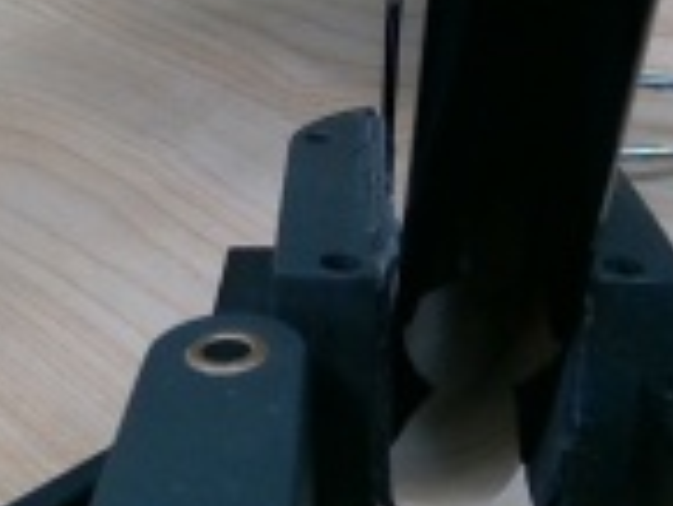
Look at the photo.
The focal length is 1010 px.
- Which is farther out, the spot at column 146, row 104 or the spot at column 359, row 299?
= spot at column 146, row 104
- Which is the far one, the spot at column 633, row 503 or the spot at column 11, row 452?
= spot at column 11, row 452
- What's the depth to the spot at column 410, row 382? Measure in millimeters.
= 83
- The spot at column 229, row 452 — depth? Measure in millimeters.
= 64
